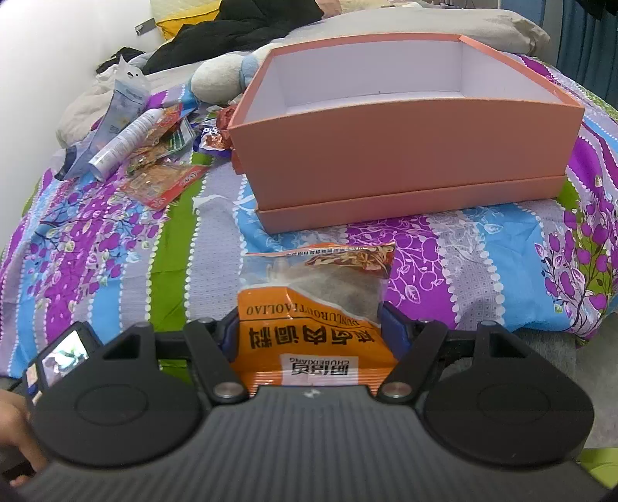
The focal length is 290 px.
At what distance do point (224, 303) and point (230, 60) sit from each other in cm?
48.1

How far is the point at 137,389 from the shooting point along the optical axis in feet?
0.160

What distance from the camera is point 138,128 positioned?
1.620 feet

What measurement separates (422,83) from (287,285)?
477mm

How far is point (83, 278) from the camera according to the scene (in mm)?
286

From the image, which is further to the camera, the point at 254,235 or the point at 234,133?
the point at 254,235

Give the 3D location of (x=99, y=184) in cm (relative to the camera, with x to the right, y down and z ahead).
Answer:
(-43.0, -10.9, 45.4)

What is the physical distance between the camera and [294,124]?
0.195 meters

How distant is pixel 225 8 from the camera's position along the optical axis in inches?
29.35

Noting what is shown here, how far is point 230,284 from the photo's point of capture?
25.1cm

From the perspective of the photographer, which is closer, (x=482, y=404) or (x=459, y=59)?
(x=482, y=404)

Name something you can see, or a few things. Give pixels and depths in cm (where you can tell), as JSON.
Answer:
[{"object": "white cylindrical tube", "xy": [125, 141], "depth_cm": 47.2}, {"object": "pale plastic pouch", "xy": [123, 102], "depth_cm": 46.2}, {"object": "open salmon-pink cardboard box", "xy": [406, 155], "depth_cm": 21.4}, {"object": "small screen", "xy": [63, 356]}, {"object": "white plush toy", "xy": [220, 79], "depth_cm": 47.1}]

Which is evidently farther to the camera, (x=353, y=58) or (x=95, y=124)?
(x=95, y=124)

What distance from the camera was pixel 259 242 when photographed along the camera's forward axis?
26.4 cm

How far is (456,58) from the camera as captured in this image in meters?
0.384

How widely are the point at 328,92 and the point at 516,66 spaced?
0.314 m

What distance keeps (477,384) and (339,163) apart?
195 mm

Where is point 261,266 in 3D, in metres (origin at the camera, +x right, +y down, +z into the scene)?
(-0.024, 0.013, 0.134)
